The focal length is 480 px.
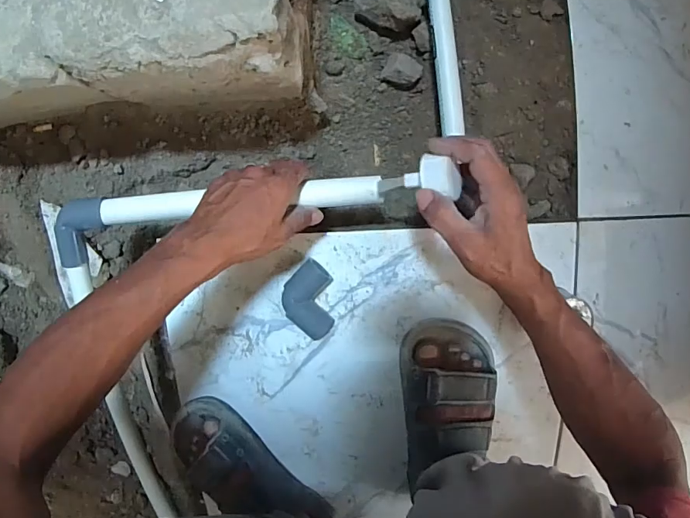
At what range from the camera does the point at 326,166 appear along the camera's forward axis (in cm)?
58.2

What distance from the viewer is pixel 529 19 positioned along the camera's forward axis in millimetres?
496

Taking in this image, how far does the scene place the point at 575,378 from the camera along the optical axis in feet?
1.154

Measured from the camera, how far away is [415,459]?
0.536m

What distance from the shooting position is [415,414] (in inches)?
20.60

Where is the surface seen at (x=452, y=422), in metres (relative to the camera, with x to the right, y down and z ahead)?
(0.118, 0.186, 0.505)

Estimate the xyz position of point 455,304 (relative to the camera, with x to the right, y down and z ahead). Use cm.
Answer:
(12.9, 5.4, 54.6)

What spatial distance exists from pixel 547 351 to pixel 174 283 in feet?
0.988

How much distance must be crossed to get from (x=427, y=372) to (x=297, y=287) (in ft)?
0.561

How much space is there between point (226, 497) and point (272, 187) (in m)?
0.409

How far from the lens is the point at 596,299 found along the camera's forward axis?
1.803 ft

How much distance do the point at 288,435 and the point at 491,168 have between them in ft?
1.384

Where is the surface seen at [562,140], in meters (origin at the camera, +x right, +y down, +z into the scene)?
(0.266, -0.143, 0.526)

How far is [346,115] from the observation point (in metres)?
0.575

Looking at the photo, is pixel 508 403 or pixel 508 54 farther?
pixel 508 403

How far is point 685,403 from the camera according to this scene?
599 mm

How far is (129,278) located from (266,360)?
26.4 centimetres

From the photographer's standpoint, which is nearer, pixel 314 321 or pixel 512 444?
pixel 314 321

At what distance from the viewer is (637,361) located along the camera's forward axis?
0.570 meters

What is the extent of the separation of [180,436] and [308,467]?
172 millimetres
